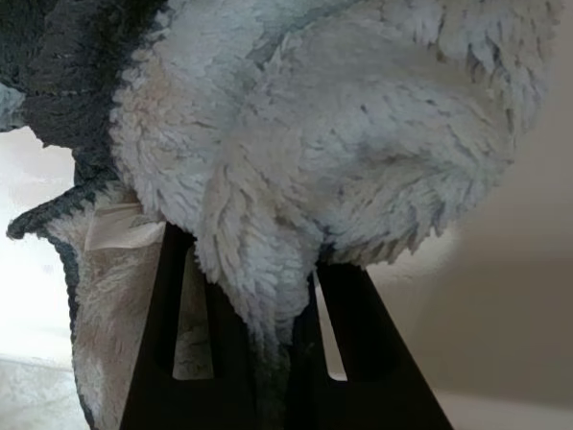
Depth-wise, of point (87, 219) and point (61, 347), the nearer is point (87, 219).
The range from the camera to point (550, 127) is 33.7 cm.
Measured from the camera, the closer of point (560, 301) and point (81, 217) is point (81, 217).
